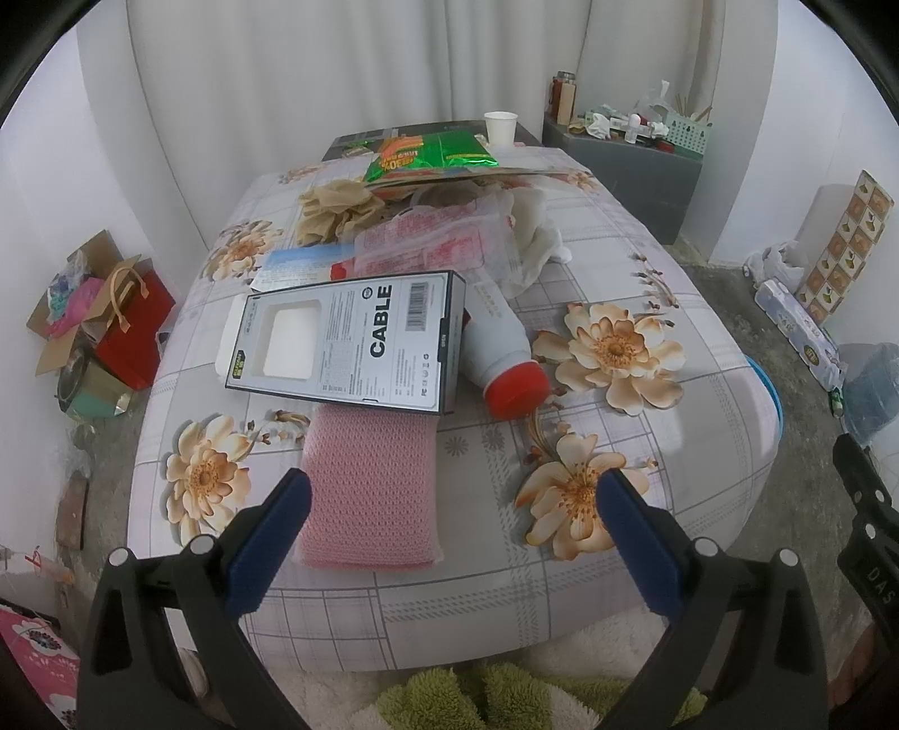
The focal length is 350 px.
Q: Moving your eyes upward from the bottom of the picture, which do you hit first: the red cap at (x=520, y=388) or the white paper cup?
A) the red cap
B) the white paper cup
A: A) the red cap
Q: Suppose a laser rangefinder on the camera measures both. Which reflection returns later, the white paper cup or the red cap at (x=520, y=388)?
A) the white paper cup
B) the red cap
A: A) the white paper cup
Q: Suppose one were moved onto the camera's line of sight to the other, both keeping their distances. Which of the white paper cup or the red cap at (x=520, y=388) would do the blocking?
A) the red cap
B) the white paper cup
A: A) the red cap
